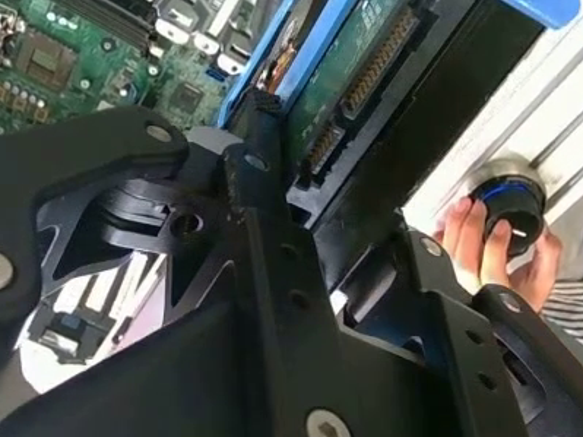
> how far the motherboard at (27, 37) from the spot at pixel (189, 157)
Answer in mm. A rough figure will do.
That's roughly 383 millimeters.
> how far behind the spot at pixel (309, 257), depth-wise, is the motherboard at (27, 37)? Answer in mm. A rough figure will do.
Approximately 335 millimeters.
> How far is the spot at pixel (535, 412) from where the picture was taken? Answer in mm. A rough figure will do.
I'd say 106 millimeters.
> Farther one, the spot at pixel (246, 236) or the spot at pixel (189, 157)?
I think the spot at pixel (189, 157).
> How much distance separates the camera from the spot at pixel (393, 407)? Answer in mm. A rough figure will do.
That's 82 millimeters.
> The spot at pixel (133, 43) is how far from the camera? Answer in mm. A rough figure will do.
That's 421 millimeters.
